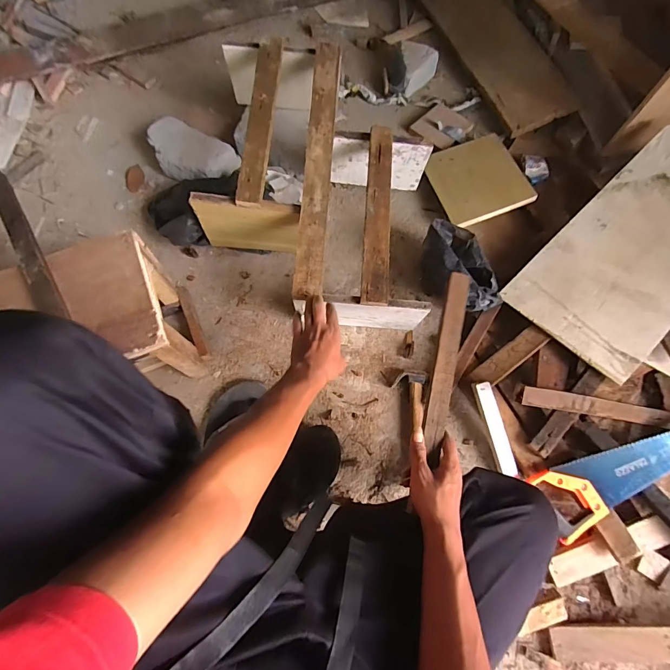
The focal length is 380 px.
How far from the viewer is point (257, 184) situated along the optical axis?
0.705 meters

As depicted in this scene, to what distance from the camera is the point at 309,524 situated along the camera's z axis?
1.609ft

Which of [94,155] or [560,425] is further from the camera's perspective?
[94,155]

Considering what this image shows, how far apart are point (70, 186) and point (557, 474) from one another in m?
1.255

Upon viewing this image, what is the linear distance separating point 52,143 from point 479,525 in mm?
1293

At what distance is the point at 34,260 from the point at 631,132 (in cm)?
124.3

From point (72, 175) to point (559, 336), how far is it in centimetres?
119.2

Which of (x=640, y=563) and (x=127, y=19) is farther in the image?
(x=127, y=19)

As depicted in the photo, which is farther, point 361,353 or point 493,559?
point 361,353

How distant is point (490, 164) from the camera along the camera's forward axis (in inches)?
35.87

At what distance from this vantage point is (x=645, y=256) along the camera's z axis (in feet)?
2.444

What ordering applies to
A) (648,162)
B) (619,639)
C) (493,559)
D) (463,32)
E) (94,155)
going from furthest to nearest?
(463,32), (94,155), (648,162), (619,639), (493,559)

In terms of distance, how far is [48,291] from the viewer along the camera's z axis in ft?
1.976

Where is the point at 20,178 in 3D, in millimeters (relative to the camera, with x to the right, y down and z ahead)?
(-777, -386, 939)

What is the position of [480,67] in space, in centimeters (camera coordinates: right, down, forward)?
(39.9, -73.0, 103.9)

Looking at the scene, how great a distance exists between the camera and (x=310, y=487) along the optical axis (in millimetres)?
683

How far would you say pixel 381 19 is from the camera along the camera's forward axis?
114.1 cm

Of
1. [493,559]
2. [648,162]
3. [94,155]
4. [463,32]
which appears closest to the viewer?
[493,559]

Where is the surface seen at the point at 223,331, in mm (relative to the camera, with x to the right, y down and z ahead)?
(-240, -8, 821)

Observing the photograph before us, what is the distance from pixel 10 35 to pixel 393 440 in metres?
1.523

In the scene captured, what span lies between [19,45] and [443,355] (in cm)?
141.1

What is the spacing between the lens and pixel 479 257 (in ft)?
2.626

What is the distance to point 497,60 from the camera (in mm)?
1036
